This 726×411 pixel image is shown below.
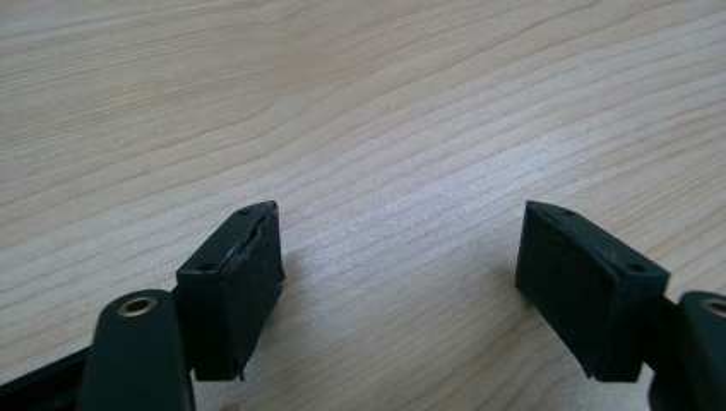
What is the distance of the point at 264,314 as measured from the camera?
0.083m

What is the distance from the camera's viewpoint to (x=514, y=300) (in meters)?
0.103

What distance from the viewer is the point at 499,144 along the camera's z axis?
0.424 ft

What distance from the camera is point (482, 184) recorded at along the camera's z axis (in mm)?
121

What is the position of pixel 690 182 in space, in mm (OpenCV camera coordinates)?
(108, -8, 121)

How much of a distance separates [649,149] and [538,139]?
3.8cm

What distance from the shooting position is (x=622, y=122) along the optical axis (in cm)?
13.4

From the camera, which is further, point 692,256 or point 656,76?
point 656,76

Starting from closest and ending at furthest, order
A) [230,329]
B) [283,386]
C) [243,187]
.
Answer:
[230,329], [283,386], [243,187]

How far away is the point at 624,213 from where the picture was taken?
0.116 m

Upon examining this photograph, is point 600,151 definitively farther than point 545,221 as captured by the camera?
Yes

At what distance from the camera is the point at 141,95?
142 millimetres

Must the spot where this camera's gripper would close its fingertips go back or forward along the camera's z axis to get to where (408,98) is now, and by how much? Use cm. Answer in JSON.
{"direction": "forward", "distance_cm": 2.7}

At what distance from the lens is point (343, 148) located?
0.129 metres

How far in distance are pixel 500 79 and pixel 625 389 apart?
0.360ft

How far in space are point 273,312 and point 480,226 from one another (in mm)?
66

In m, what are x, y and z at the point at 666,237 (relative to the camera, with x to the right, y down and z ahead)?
(0.092, 0.009, 0.111)

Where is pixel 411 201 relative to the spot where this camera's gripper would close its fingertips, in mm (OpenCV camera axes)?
(6, -9, 5)

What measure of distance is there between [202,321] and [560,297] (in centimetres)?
6.9

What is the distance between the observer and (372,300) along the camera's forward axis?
10.3cm

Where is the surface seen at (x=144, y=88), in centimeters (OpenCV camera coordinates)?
(-8.5, -4.6, 14.4)

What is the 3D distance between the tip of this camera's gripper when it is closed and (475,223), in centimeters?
2.5

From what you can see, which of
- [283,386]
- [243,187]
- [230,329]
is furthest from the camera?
[243,187]

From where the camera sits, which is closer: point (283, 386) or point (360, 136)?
point (283, 386)

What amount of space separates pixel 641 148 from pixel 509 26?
0.074 meters

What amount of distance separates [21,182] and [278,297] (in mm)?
99

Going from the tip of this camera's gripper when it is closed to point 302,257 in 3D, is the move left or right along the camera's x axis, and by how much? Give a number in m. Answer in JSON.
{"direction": "left", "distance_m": 0.027}
